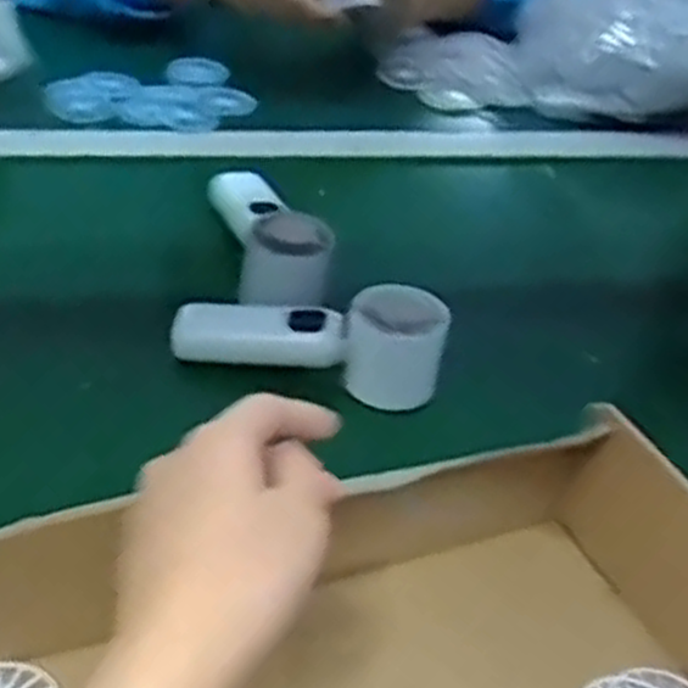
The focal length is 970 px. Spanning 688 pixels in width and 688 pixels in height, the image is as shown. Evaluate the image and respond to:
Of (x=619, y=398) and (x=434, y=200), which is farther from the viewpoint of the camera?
(x=434, y=200)

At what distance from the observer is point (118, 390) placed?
0.644m

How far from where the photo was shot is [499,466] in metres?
0.466

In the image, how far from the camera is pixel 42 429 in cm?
65.8

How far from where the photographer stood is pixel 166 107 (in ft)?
2.743

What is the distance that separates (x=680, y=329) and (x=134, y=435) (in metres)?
0.372

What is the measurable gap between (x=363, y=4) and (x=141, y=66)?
287 mm

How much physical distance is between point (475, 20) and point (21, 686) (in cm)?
90.1

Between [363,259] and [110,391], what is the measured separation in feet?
0.974

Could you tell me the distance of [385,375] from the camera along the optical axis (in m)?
0.578

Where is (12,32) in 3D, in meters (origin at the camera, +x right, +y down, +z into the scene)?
(-0.345, -0.323, 0.994)

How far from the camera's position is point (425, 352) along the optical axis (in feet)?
1.877

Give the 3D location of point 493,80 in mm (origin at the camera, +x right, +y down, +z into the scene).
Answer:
(141, -254, 991)

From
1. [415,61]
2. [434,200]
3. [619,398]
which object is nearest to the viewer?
[619,398]

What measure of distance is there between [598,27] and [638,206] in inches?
6.58

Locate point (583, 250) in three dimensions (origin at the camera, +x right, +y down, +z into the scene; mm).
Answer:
(211, -83, 920)

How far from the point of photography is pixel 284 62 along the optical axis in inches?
41.75

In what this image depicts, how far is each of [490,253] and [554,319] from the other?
0.661 ft

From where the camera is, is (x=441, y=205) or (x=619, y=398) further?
(x=441, y=205)

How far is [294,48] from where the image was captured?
3.418 ft

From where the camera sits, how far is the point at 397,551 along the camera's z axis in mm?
479

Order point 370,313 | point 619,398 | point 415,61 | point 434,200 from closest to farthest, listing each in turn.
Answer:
point 370,313, point 619,398, point 434,200, point 415,61

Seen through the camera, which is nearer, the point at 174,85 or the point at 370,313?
the point at 370,313
